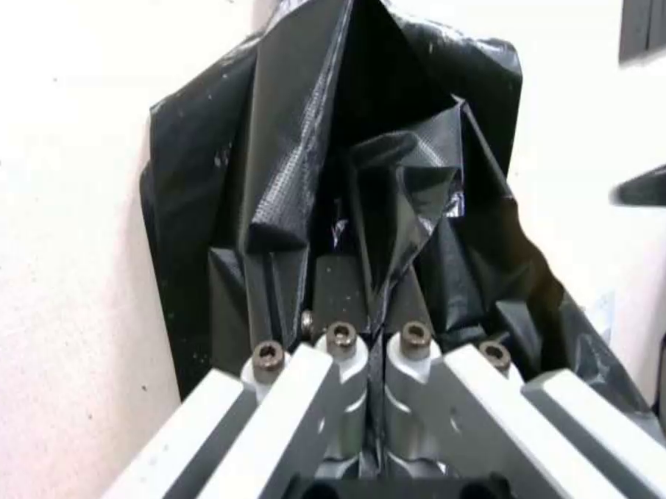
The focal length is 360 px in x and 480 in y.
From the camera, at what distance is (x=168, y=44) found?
0.24 m

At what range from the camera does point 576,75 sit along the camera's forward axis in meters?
0.45

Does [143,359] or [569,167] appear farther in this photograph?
[569,167]

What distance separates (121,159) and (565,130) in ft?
1.62

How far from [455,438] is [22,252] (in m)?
0.27

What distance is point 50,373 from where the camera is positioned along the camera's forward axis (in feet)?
0.80

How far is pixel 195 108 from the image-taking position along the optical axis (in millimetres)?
211

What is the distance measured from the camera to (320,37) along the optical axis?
149mm

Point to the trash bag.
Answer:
(384, 203)

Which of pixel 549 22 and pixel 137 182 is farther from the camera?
pixel 549 22

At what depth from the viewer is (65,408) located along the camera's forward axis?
25.4 centimetres

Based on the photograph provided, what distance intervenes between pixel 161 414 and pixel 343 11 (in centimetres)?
26.7

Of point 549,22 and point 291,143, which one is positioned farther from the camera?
point 549,22

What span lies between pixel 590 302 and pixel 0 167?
0.73m

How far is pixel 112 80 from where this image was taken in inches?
8.97

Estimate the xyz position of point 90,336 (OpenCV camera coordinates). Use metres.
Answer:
(-0.174, 0.047, 0.253)

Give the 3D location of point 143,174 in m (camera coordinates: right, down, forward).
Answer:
(-0.129, -0.038, 0.239)

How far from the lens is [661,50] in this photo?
529mm
